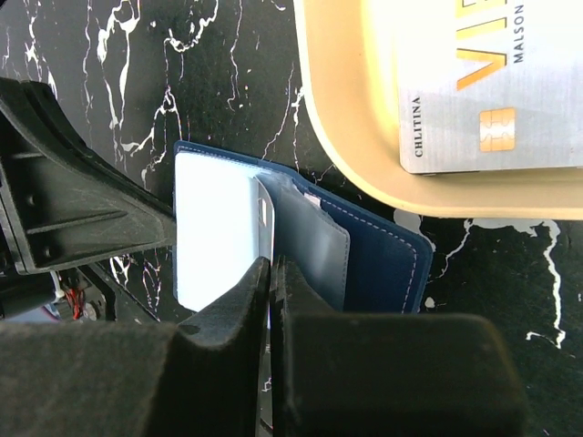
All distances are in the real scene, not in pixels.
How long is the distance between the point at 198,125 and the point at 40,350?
178mm

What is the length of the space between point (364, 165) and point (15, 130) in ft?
0.573

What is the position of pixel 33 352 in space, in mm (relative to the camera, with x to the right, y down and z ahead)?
(-23, 12, 31)

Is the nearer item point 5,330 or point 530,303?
point 5,330

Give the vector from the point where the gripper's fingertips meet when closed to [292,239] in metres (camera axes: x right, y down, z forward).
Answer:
(0.008, -0.009, 0.004)

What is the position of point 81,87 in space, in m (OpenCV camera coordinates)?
(-0.153, -0.097, 0.257)

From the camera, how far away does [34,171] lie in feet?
0.598

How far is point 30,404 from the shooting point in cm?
2.9

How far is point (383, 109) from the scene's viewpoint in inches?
4.91

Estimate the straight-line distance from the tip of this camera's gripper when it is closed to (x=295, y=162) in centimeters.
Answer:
4.7

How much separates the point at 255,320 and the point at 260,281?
30 mm

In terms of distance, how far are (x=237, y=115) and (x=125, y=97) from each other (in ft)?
0.326

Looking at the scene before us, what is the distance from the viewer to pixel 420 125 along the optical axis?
10.8cm

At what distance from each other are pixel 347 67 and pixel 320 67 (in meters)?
0.016

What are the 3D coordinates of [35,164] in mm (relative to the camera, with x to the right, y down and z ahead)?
(-132, -30, 182)

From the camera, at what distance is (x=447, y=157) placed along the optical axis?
0.348 ft

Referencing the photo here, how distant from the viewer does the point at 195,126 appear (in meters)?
0.196

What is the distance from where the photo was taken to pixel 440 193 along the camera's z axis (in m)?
0.099

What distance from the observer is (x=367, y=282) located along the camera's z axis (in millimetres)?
154

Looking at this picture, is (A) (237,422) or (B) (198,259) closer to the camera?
(A) (237,422)

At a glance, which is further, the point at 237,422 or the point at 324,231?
the point at 324,231

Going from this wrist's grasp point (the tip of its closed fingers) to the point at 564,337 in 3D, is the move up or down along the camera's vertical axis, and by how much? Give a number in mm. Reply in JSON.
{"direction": "down", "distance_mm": 22}

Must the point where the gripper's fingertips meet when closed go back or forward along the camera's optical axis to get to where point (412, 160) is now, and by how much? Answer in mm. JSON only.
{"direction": "back", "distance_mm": 37}

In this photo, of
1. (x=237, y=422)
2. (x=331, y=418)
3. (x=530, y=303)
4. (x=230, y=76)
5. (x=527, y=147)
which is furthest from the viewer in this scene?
(x=230, y=76)

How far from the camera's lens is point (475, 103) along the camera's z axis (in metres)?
0.098

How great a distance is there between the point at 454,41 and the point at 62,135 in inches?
7.87

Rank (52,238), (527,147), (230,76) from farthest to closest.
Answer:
(52,238) → (230,76) → (527,147)
